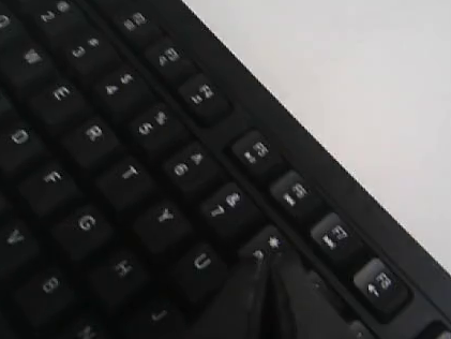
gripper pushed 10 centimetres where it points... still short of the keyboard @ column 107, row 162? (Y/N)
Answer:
N
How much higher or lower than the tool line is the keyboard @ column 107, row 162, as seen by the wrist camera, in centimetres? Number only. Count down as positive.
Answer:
-1.8
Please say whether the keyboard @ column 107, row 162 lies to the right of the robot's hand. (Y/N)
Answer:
N
